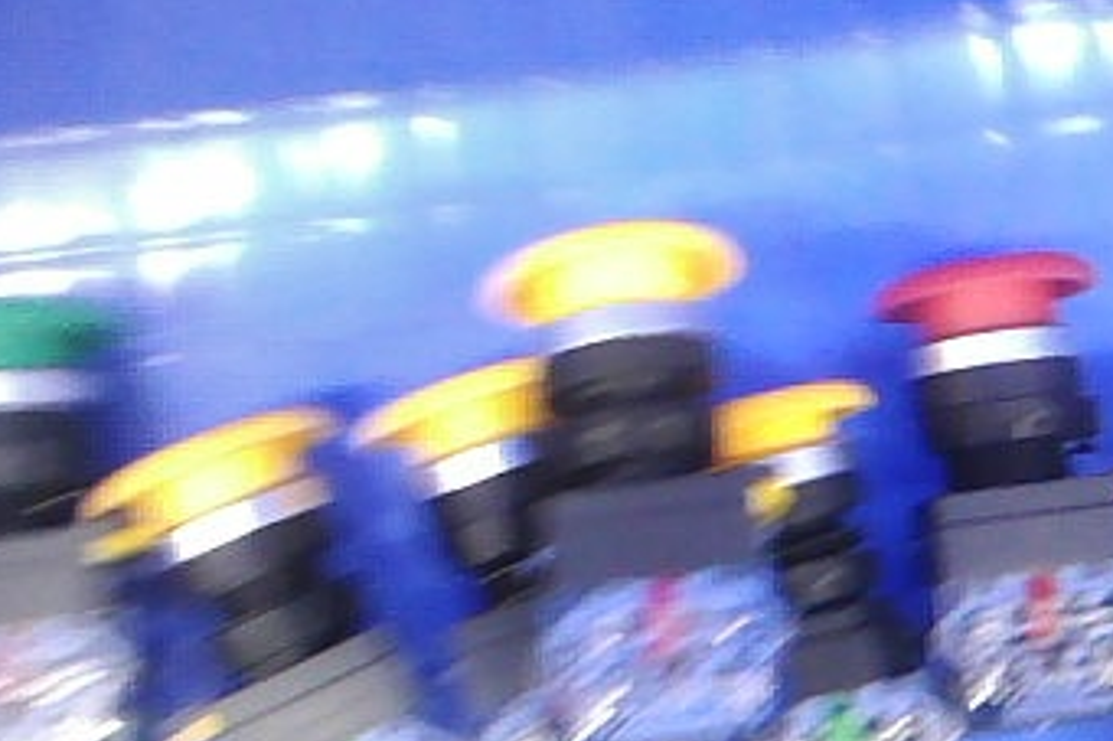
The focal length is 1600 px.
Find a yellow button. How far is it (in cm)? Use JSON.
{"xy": [618, 262], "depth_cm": 24.0}
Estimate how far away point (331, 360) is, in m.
0.287
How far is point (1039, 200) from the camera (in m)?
0.296
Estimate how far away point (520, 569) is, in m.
0.258
